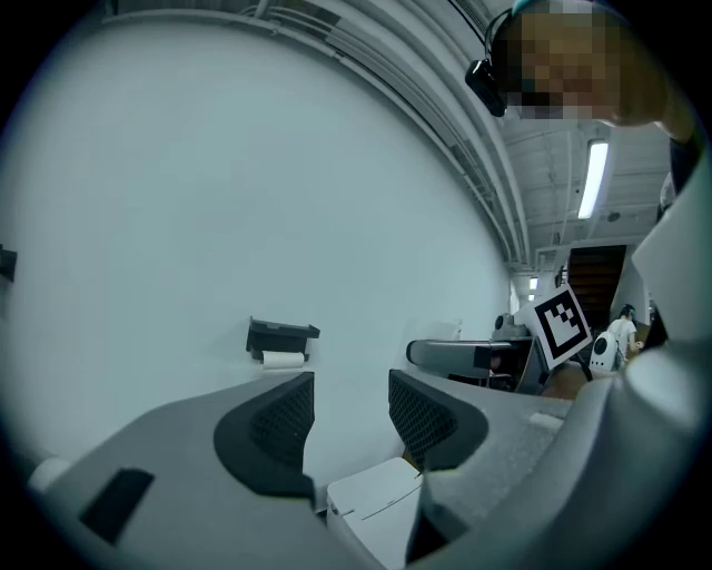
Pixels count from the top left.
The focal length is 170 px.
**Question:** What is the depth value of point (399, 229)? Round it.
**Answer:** I'd say 0.77 metres.

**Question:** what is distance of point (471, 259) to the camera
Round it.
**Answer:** About 1.37 metres from the camera.

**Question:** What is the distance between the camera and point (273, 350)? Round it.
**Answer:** 0.43 metres.

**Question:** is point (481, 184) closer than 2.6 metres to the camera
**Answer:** yes

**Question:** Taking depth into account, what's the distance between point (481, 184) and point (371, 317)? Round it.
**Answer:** They're about 1.93 metres apart.

